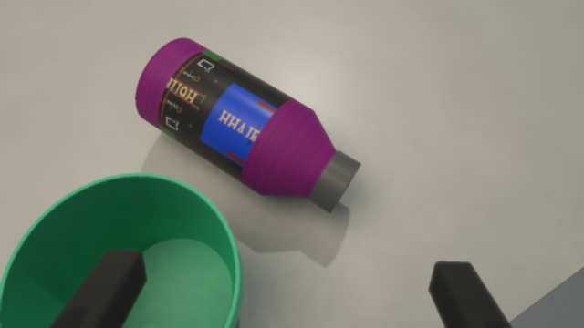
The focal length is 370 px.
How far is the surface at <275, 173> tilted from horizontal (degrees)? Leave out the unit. 56
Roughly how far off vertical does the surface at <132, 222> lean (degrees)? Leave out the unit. 8
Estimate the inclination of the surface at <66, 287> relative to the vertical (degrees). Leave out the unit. 5
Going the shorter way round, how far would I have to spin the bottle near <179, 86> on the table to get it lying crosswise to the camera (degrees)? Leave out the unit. 33
